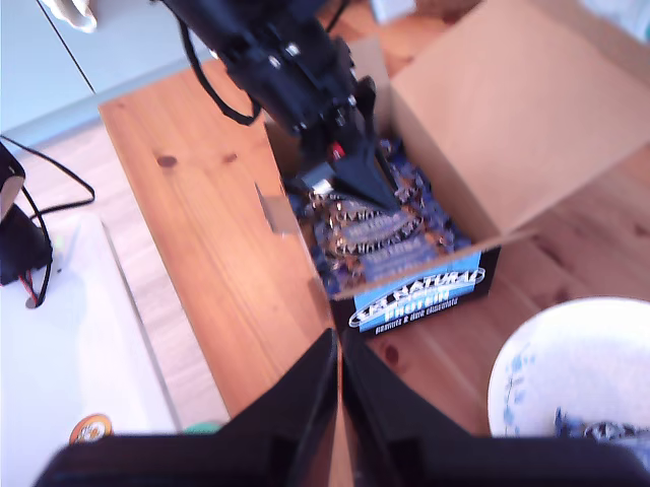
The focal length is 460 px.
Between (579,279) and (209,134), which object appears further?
(209,134)

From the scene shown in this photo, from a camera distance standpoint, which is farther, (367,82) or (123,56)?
(123,56)

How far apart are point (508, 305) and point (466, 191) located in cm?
10.9

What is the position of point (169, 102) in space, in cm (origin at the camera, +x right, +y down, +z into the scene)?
(-24.2, -21.3, 68.7)

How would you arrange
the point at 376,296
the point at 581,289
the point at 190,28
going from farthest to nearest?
the point at 581,289 → the point at 376,296 → the point at 190,28

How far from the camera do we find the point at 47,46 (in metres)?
2.080

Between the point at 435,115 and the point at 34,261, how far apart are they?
0.428 metres

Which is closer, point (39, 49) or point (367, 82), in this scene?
point (367, 82)

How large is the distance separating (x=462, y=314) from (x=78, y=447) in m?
0.383

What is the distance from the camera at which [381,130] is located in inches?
21.08

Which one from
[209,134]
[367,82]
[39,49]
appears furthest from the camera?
[39,49]

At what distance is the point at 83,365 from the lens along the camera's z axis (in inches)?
16.14

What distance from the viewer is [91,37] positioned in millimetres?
2149

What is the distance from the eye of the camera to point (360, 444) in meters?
0.098

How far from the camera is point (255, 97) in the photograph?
27.7 centimetres

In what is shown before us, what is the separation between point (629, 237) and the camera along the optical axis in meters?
0.433

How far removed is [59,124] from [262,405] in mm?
2687

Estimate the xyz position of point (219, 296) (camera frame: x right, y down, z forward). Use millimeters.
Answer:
(-111, 50, 455)

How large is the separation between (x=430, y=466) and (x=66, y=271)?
523 mm

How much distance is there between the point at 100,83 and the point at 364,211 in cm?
231.0

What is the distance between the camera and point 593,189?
1.561 feet

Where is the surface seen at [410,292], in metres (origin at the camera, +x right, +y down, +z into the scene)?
(0.062, 0.036, 0.358)

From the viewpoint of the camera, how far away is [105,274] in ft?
1.570
